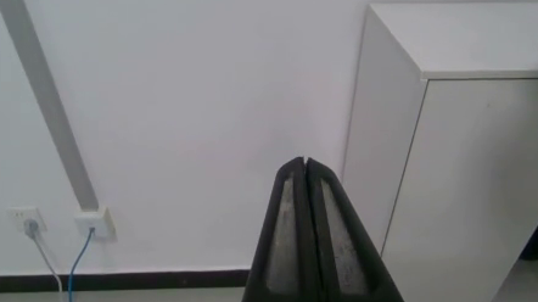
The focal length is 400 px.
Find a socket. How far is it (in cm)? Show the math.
Pixel: (91, 219)
Opposite edges: (79, 229), (111, 221)
Span in the image = √((111 - 79)² + (229 - 221)²) = 33 px
Actual span ≈ 7.9 cm
Distance = focal length × actual span / span in the image = 400 × 7.9 / 33 = 95.8 cm
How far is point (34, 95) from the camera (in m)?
0.724
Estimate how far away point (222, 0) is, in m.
0.651
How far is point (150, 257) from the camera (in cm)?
106.0
